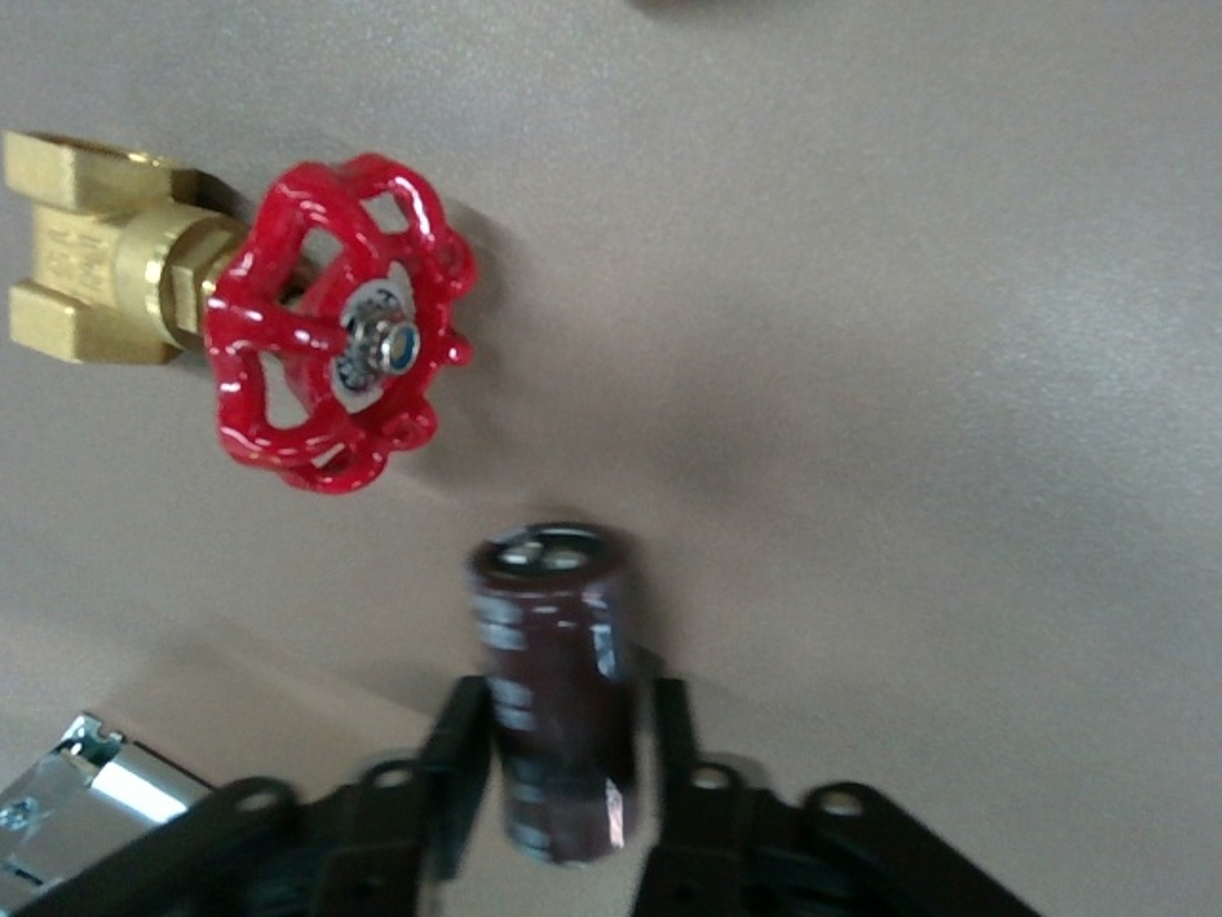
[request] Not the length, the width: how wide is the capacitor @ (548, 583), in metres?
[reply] Approximately 0.027 m.
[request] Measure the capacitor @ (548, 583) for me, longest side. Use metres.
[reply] Approximately 0.066 m.
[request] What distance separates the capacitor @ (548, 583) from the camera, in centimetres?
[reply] Approximately 12.9 cm.
